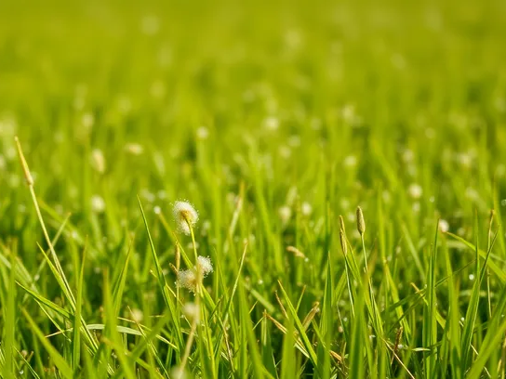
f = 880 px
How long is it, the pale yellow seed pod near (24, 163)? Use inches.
1.0
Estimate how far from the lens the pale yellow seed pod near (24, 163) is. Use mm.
418
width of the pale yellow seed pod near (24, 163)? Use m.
0.003
